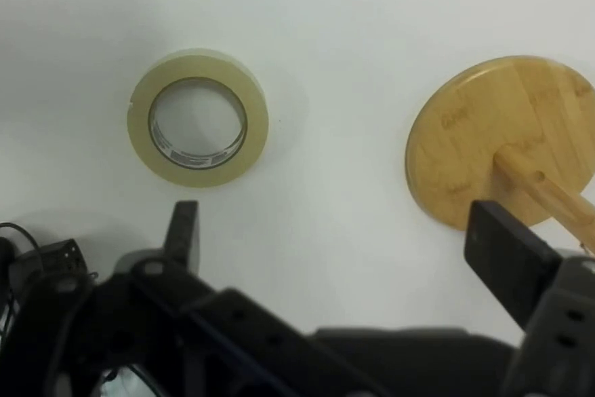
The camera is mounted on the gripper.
Taking the wooden stand near x=507, y=134 as the fixed target, in which direction, right or left, must the tape travel within the frame? Answer: right
Does the width of the tape fall short of 55 millimetres? Answer: no
